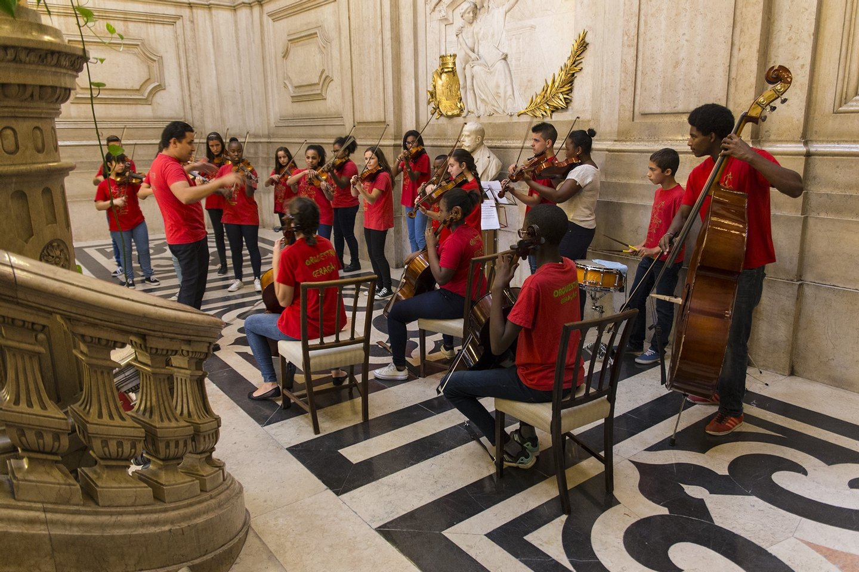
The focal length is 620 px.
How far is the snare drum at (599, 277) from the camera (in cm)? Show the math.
Endpoints: (577, 273), (624, 278)
Physical size ~ 32.6 cm
Apparent size = sqrt((624 - 577)**2 + (278 - 273)**2) = 47 px
Depth = focal length * physical size / apparent size = 620 * 32.6 / 47 = 430.0 cm
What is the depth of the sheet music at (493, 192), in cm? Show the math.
Endpoints: (481, 181), (516, 204)
Physical size ~ 36.8 cm
Apparent size = sqrt((516 - 481)**2 + (204 - 181)**2) = 42 px
Depth = focal length * physical size / apparent size = 620 * 36.8 / 42 = 543.2 cm
